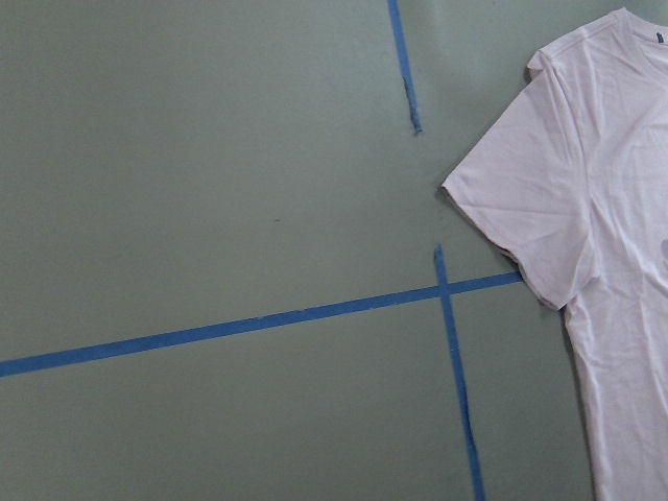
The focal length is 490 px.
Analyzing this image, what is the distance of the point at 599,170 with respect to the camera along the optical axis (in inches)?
20.46

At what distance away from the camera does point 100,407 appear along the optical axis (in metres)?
0.34

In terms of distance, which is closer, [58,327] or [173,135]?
[58,327]

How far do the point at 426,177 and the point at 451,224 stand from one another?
5.0cm

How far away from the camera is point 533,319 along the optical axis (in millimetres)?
466

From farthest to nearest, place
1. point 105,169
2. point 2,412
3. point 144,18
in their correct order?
1. point 144,18
2. point 105,169
3. point 2,412

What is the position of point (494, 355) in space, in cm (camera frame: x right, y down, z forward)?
(14.7, 9.4, 44.7)

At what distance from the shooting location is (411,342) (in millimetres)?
423

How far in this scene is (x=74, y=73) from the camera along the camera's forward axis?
1.206 ft

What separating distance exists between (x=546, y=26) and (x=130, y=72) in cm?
43.0

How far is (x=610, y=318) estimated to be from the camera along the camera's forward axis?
494mm

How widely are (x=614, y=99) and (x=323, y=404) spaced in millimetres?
463

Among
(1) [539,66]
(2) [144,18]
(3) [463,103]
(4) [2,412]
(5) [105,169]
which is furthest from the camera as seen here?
(1) [539,66]

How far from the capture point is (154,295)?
36.3 centimetres

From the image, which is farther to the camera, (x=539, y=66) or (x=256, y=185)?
(x=539, y=66)

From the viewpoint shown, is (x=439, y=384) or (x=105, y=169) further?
(x=439, y=384)

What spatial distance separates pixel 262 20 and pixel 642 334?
48.5cm

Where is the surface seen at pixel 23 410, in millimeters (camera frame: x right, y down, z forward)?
(-210, 107, 327)

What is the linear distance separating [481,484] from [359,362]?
0.515ft

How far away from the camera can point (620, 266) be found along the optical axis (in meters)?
0.51

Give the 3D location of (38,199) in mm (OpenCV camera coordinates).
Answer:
(-212, -38, 347)

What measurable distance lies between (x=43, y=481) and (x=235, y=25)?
37.6 centimetres

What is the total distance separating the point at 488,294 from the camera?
455 millimetres
